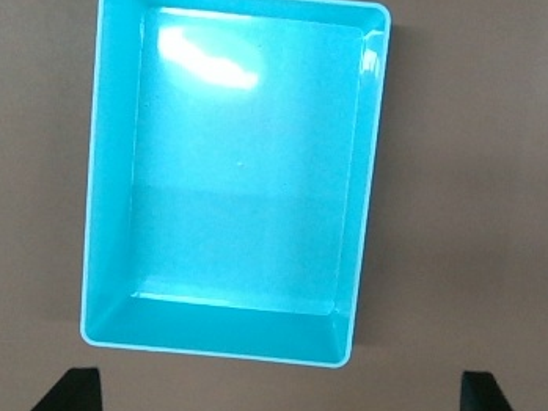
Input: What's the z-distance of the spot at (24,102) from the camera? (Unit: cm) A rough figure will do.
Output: approximately 62 centimetres
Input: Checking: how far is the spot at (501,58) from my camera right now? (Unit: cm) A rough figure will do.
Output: approximately 59 centimetres
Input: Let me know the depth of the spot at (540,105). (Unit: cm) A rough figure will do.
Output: approximately 60 centimetres
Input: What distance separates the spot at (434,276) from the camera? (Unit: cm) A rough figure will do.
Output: approximately 64 centimetres
